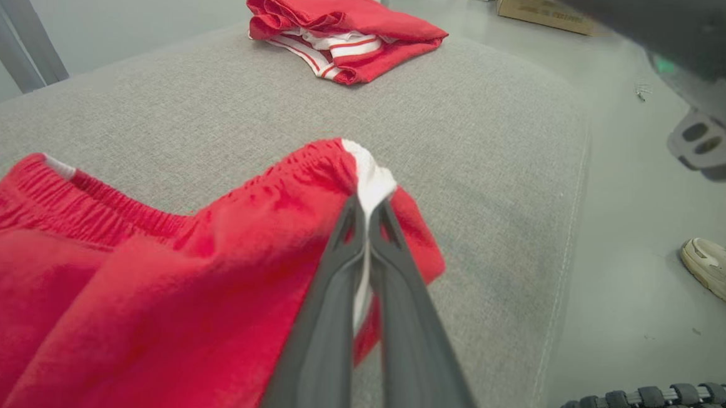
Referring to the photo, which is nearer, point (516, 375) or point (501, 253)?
point (516, 375)

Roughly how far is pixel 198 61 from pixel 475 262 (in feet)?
1.124

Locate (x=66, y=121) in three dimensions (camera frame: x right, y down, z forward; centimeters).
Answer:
(-23.7, -6.6, 22.4)

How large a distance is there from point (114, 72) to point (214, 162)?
7.82 inches

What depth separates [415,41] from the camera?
395 mm

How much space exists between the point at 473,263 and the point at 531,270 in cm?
5.1

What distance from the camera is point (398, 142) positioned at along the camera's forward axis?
26.6 centimetres

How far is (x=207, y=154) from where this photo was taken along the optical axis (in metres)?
0.217

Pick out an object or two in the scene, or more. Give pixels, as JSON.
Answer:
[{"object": "white sneaker", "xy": [716, 268]}, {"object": "brown cardboard box", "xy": [544, 6]}]

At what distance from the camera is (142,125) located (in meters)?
0.230

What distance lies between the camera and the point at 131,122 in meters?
0.231

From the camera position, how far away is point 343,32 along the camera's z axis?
32.6cm

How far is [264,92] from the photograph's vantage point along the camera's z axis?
0.286 m

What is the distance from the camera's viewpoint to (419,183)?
0.781 ft

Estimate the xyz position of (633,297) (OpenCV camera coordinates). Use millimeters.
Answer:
(501, 173, 568)

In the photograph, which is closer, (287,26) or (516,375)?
(516,375)

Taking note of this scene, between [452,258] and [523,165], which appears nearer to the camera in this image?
[452,258]

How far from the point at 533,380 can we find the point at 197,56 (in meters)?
0.423
